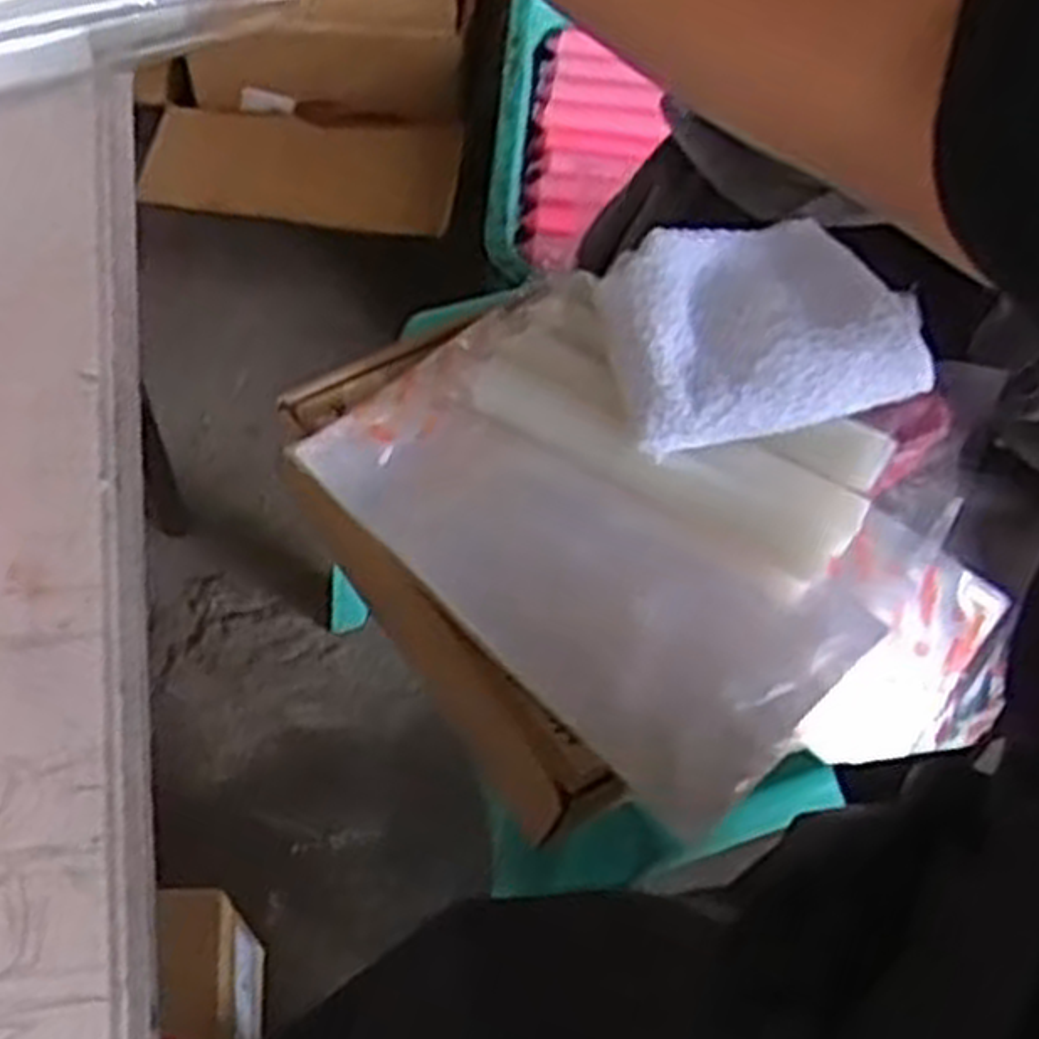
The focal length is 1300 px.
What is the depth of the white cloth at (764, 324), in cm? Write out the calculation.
Endpoints: (602, 339), (925, 339)
Real span ≈ 16.3 cm
Apparent span = 925 - 602 = 323 px
Distance from the camera = focal length × real span / apparent span = 1300 × 16.3 / 323 = 65.6 cm
